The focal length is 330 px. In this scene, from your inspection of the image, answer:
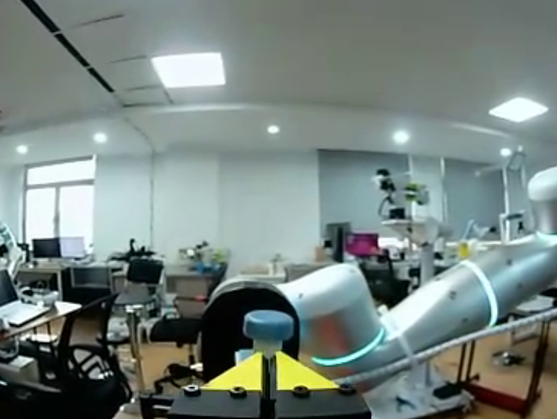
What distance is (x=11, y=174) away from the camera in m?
4.497

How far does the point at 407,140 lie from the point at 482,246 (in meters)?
1.964

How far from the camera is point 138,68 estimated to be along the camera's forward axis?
250.6 cm

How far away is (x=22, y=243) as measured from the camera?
4495mm

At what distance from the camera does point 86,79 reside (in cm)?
248.8

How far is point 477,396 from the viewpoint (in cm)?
170.4

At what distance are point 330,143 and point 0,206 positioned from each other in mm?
5746

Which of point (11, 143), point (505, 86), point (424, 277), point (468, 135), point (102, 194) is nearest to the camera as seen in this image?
point (424, 277)

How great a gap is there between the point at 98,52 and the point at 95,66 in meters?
0.241

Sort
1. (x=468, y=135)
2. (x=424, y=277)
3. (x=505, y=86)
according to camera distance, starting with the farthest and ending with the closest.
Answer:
(x=468, y=135) > (x=505, y=86) > (x=424, y=277)

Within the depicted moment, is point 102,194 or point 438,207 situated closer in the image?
point 102,194

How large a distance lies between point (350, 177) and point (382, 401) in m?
4.010

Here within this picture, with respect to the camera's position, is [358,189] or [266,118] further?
[358,189]

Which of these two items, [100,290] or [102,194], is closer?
[100,290]

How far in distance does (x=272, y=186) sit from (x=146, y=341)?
298.1 cm

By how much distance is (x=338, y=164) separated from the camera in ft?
17.378

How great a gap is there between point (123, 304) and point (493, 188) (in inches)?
254.90

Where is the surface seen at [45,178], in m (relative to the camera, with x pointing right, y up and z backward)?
(-4.076, 0.627, -4.653)

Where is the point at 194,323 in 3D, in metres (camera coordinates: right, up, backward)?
(-0.613, -0.822, -2.214)

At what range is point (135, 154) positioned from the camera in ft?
15.717

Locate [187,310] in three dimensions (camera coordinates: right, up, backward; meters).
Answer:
(-0.760, -0.846, -2.571)

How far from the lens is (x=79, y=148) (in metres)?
4.202

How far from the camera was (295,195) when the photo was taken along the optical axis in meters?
5.116
